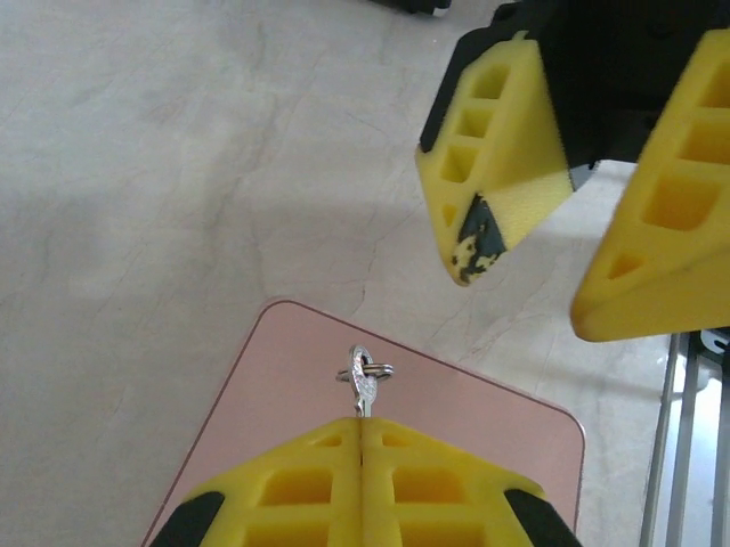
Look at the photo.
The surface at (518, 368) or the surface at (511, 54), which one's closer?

the surface at (511, 54)

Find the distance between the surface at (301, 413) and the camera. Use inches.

about 8.0 inches

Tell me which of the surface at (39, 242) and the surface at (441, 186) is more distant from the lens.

the surface at (39, 242)

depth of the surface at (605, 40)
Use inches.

about 4.8 inches

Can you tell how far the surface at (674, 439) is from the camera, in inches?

about 12.6 inches

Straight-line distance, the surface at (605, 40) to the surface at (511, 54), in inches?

about 1.1 inches

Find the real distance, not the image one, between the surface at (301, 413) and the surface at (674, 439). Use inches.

about 11.3 inches

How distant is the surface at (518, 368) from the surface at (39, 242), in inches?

about 13.8 inches

